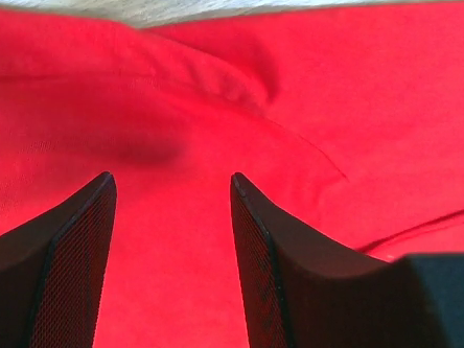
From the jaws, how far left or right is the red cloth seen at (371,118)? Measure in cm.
right by 10.3

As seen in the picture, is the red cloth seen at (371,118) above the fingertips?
yes

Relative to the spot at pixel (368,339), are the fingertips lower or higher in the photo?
higher

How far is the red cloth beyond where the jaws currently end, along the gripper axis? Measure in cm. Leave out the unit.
6.1

